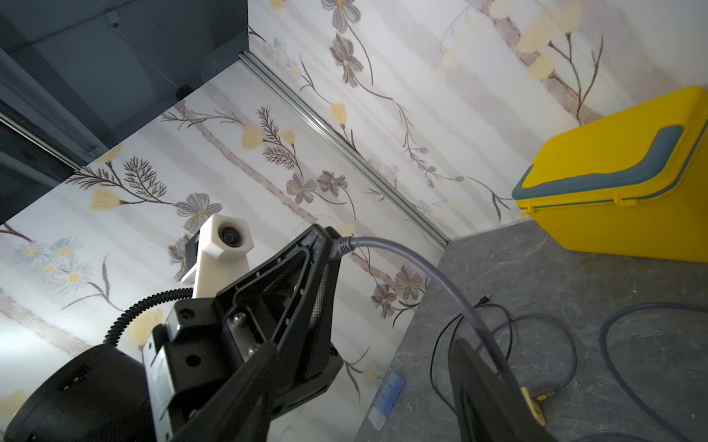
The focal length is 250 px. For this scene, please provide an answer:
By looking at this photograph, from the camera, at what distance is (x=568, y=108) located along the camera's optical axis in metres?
0.46

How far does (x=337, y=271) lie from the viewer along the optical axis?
0.15 metres

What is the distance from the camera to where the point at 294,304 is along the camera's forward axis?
0.13 m

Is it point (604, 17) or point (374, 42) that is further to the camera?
point (374, 42)

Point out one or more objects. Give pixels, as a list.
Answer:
- grey cable (438, 275)

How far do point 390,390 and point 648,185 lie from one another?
1.950 ft

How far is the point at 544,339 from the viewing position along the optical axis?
409mm

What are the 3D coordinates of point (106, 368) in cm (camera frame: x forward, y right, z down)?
(16.0, -16.3, 9.3)

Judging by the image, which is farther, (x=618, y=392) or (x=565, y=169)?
(x=565, y=169)

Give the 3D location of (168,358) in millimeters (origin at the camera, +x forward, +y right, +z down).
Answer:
(121, -93, 65)

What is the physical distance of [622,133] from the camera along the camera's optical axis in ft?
1.12

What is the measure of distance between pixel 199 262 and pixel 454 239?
871 millimetres

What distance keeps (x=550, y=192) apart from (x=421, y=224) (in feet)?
1.74

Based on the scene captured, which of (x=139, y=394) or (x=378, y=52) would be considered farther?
(x=378, y=52)

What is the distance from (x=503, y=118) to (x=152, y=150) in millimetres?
898

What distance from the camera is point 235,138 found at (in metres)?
0.78

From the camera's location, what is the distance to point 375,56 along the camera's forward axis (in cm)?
60.4

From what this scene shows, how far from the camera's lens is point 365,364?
0.75 metres
